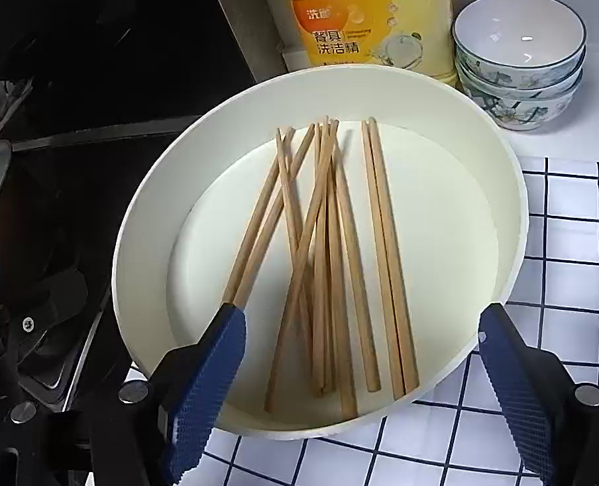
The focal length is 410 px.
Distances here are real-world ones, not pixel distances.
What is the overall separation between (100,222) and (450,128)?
15.59 inches

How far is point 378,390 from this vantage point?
235 mm

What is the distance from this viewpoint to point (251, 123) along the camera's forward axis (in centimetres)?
36.4

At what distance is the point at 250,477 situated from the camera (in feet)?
0.82

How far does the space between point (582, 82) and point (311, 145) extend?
302 mm

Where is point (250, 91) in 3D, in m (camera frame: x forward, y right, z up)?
(0.344, -0.047, 0.133)

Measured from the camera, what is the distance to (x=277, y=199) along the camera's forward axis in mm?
336

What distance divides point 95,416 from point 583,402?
100mm

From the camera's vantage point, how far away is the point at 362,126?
0.35m

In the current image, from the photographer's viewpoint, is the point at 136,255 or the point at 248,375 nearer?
the point at 248,375

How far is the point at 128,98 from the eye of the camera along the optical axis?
0.49 metres

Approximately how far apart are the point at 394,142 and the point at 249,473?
0.29 m

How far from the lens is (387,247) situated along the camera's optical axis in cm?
28.2

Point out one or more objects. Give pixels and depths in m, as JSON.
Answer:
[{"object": "basin", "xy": [511, 189], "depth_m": 0.224}]

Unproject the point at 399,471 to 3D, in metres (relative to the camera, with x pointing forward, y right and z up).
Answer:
(0.223, 0.057, -0.146)

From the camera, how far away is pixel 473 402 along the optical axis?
230 millimetres

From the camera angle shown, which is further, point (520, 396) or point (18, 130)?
point (18, 130)

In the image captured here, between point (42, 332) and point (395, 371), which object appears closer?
point (42, 332)
